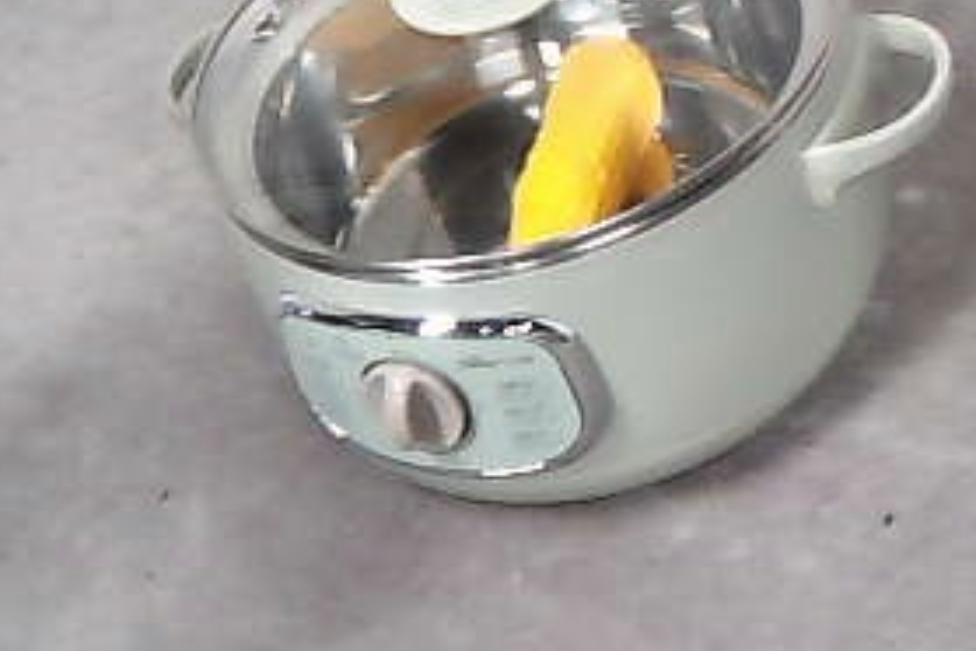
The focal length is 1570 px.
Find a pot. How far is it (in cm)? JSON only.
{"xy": [358, 103], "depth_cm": 63.2}
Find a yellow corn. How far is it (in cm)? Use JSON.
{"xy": [599, 155], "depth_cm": 59.1}
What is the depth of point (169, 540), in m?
0.640
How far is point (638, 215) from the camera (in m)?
0.484
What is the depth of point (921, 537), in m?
0.551
